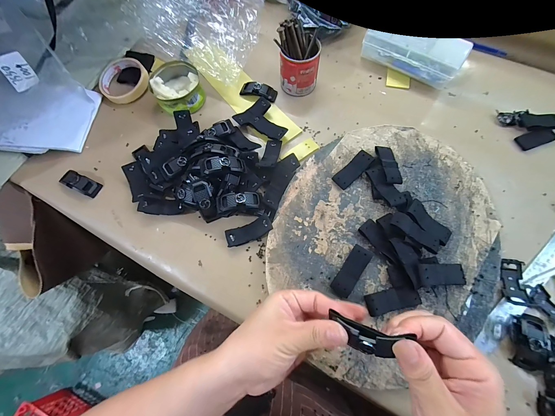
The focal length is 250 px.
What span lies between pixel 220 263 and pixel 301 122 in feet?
0.883

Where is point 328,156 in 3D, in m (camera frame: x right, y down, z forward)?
(0.079, -0.079, 0.382)

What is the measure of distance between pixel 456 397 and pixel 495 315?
0.667 feet

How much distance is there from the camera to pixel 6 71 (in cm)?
42.4

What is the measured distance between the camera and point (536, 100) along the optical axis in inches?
16.57

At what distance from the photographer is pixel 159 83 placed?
407 millimetres

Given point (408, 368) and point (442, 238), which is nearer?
point (408, 368)

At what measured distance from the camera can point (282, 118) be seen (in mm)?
427

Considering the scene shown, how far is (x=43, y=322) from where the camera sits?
63.4 centimetres

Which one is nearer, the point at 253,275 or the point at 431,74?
the point at 253,275

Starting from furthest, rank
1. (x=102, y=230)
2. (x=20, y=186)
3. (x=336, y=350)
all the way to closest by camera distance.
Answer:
1. (x=20, y=186)
2. (x=102, y=230)
3. (x=336, y=350)

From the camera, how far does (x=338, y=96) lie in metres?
0.445

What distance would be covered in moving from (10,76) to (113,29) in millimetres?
192

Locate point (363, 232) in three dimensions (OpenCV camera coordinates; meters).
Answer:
(0.115, 0.033, 0.328)

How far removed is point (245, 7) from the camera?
16.57 inches

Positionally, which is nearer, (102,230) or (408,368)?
(408,368)

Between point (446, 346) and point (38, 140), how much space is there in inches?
24.19

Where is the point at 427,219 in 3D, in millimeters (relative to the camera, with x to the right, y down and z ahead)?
(199, 15, 327)

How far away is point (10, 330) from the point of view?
615 mm

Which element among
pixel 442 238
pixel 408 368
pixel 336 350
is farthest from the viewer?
pixel 442 238

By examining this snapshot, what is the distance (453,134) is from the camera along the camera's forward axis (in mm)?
410

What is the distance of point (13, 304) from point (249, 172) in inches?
29.21

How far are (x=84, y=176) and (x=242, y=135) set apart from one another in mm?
258
